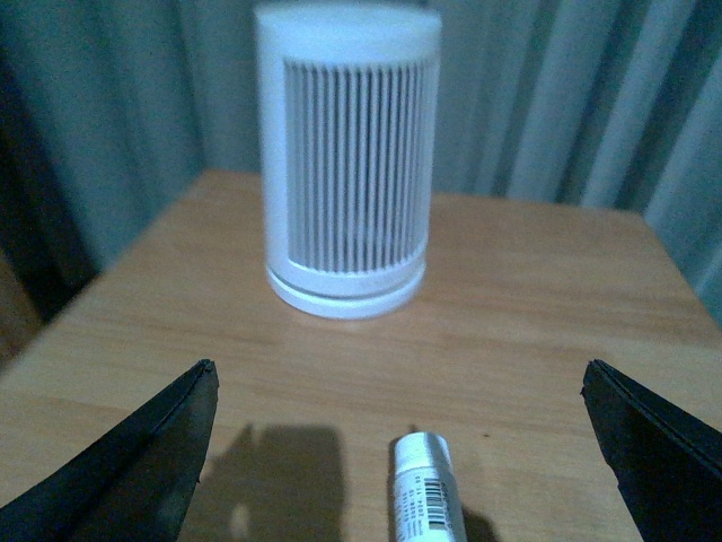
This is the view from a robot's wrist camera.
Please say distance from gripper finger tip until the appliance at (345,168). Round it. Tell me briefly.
It measures 18 cm.
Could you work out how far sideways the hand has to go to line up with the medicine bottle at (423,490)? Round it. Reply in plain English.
2 cm to the right to line up with the medicine bottle at (423,490).
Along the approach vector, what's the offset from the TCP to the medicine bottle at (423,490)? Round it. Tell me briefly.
About 5 cm along the axis.
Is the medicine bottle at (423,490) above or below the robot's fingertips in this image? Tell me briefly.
The medicine bottle at (423,490) appears below the robot's fingertips in the image.
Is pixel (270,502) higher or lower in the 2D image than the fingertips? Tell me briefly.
In the 2D image, pixel (270,502) appears lower than the fingertips.
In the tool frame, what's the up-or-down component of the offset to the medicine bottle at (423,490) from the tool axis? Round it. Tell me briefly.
A correction of 11 cm down.
